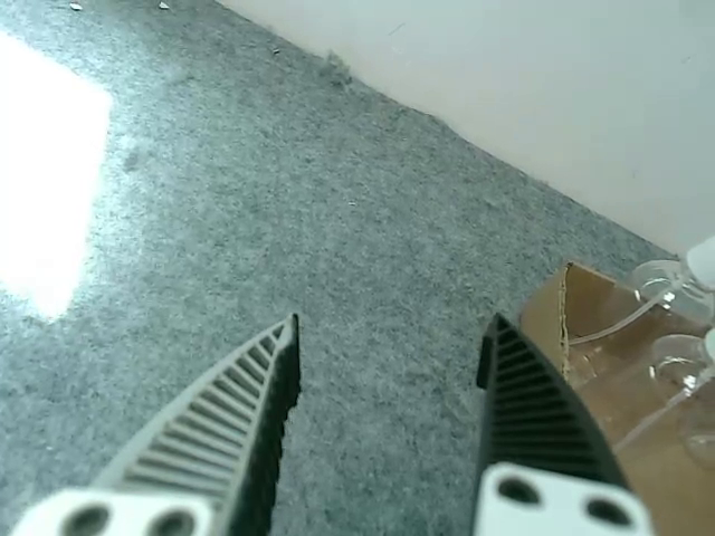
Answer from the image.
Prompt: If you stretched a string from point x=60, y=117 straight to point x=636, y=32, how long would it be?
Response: 47.2 cm

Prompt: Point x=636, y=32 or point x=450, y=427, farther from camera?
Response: point x=636, y=32

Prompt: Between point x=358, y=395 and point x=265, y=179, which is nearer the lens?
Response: point x=358, y=395

